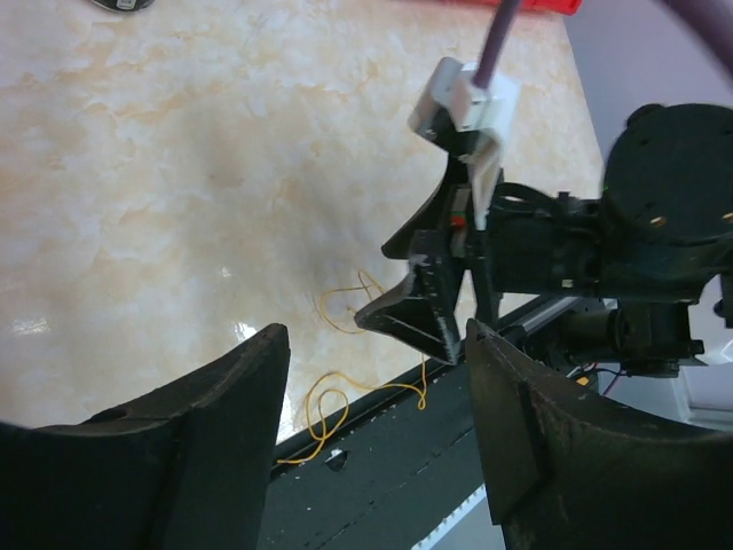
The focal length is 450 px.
[request] 200 mm: is pixel (356, 61) farther than that from the camera? Yes or no?
[reply] Yes
[request] does pixel (552, 517) exceed 200 mm in distance from the camera
Yes or no?
[reply] No
[request] Could you check which is nearer to the camera, pixel (138, 174) or pixel (528, 313)? Tell me briefly.
[reply] Between pixel (138, 174) and pixel (528, 313), the one more in the foreground is pixel (138, 174).
[request] What's the z-distance of pixel (607, 331) from the camera? Tell me briefly.
[reply] The camera sees pixel (607, 331) at a depth of 489 mm.
[request] What's the depth of pixel (236, 172) in this frame? Tell me briefly.
[reply] Pixel (236, 172) sits 328 mm from the camera.
[request] Determine the distance from pixel (138, 174) to pixel (552, 517). Tell me briefly.
[reply] A string stretched from pixel (138, 174) to pixel (552, 517) would measure 299 mm.
[request] I'd like the distance from the camera to pixel (269, 101). Tell me briefly.
[reply] The estimated depth of pixel (269, 101) from the camera is 353 mm.
[request] Checking: how far is pixel (236, 172) from pixel (607, 331)? Tell me briefly.
[reply] A straight line from pixel (236, 172) to pixel (607, 331) would be 417 mm long.
